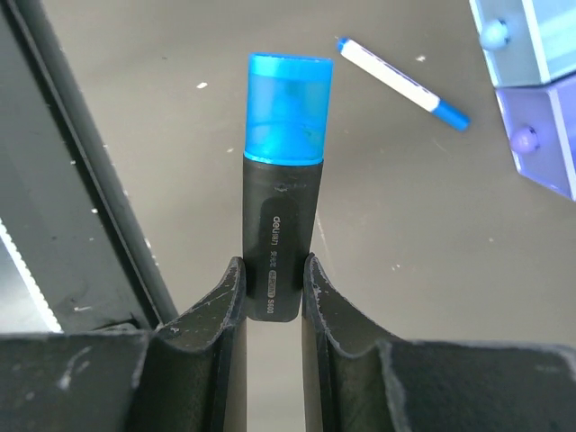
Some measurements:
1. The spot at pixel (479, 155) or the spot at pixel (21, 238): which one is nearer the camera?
spot at pixel (479, 155)
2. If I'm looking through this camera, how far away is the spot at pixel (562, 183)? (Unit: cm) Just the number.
23.0
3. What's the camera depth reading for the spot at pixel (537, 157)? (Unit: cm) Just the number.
25.2
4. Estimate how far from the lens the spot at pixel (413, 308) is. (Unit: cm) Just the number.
34.4
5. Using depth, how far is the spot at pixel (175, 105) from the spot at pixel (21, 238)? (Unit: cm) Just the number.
24.3
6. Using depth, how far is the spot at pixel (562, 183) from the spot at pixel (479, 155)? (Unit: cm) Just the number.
7.4
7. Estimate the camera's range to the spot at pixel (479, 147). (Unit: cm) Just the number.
29.2
